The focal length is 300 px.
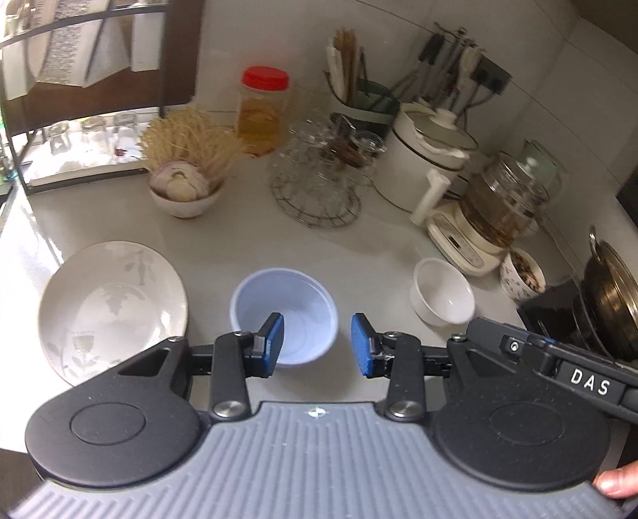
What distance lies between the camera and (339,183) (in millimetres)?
443

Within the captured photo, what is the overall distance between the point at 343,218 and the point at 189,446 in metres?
0.499

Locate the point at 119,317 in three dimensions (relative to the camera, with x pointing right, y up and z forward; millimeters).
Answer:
(-226, -75, 280)

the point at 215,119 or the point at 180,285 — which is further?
the point at 215,119

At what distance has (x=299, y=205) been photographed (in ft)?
1.585

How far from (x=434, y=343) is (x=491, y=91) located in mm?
813

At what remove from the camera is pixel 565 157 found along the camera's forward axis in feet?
2.487

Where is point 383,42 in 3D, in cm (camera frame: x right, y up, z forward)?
(14.5, 47.0, 54.4)

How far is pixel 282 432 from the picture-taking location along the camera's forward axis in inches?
2.08

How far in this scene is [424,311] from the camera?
413 millimetres

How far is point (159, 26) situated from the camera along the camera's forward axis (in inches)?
10.81

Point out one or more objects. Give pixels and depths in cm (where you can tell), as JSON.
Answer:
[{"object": "pale countertop", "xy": [247, 223], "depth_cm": 45.7}, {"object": "white lidded pot", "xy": [422, 159], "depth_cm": 51.3}, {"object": "blue bowl", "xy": [288, 315]}, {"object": "wok", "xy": [610, 295]}, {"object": "red-capped jar", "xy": [262, 107], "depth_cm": 51.1}]

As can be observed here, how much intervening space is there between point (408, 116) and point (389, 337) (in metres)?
0.521

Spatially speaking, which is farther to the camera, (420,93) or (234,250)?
(420,93)

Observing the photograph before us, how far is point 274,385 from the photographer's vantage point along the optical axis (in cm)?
31.4

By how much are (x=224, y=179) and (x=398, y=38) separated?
0.516 m

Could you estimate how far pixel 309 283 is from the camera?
362 millimetres

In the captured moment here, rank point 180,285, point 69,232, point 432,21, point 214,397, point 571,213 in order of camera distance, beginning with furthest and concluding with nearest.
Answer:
point 571,213 → point 432,21 → point 69,232 → point 180,285 → point 214,397
